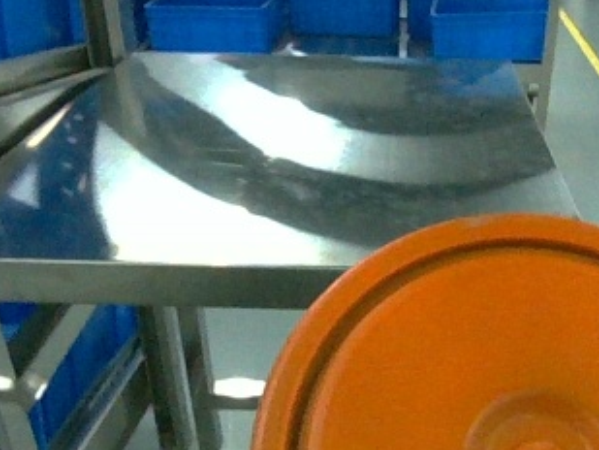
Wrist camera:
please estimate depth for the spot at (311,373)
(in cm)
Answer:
6.5 centimetres.
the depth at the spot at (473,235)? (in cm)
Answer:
6.5 centimetres.
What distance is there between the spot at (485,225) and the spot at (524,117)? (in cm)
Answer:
86.1 centimetres.
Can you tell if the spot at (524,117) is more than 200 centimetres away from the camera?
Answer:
No.
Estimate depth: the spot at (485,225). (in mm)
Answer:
66 millimetres.
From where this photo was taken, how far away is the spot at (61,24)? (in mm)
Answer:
1124 millimetres.
